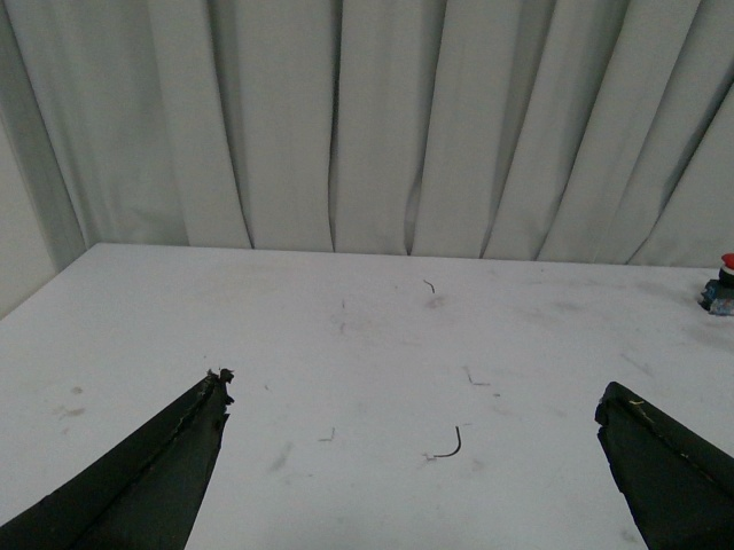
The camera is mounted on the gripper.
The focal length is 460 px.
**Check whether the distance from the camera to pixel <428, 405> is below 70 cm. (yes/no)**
Yes.

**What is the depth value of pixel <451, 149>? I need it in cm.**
58.7

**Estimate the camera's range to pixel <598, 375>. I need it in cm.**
48.9

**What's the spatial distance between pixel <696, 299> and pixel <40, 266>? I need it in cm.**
89.1

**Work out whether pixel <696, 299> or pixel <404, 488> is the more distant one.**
pixel <696, 299>

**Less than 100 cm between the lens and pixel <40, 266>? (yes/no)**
Yes.

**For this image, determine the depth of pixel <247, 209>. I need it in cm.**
66.6

